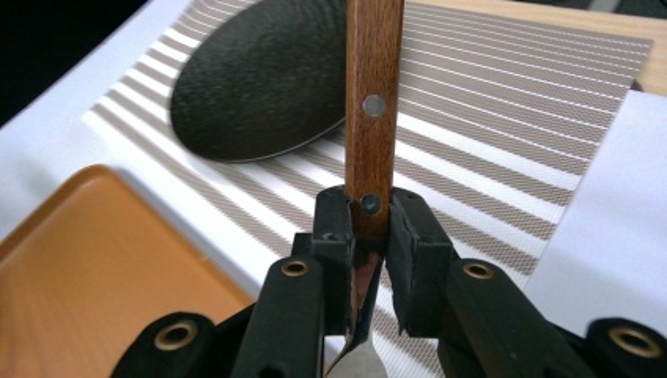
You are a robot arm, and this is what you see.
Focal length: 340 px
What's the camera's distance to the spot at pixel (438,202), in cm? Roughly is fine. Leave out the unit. 21
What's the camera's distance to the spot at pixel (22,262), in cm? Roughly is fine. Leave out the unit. 29
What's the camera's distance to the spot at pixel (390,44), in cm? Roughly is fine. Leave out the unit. 8
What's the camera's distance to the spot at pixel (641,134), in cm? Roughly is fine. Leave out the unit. 20
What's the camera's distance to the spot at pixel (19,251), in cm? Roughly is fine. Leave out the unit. 30
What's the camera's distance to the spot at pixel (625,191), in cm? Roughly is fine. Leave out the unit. 18
